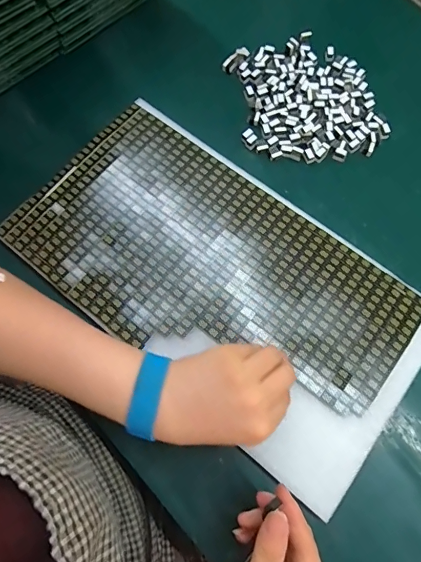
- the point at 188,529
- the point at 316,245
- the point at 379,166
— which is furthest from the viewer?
the point at 379,166

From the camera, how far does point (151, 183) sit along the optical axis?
0.388 metres

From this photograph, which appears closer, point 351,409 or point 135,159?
point 351,409

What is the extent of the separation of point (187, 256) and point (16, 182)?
1.026ft

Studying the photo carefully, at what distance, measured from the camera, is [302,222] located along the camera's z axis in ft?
1.229

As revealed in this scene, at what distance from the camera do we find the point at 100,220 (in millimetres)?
376

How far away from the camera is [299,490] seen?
310mm

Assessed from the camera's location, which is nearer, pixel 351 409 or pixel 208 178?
pixel 351 409

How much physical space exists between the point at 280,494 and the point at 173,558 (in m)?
0.207

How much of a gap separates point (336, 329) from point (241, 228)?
129 millimetres

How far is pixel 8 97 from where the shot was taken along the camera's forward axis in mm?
440

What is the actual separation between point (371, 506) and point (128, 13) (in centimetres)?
57.9

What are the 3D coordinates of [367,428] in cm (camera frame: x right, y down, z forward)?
(13.1, 12.3, 32.2)

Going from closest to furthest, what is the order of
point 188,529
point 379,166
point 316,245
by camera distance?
point 188,529 → point 316,245 → point 379,166

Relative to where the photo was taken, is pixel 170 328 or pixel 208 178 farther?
pixel 208 178

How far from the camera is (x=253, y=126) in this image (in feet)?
1.373

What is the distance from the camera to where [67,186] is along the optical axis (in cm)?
38.6

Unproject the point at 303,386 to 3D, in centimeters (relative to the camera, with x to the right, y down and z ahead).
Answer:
(8.0, 8.9, 33.1)

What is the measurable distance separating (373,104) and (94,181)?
31.4 cm

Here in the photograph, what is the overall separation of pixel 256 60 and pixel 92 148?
0.216 m

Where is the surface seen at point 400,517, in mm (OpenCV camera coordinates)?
(152, 188, 311)

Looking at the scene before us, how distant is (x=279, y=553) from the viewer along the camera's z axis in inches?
9.73

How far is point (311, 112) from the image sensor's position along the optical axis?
0.419 m
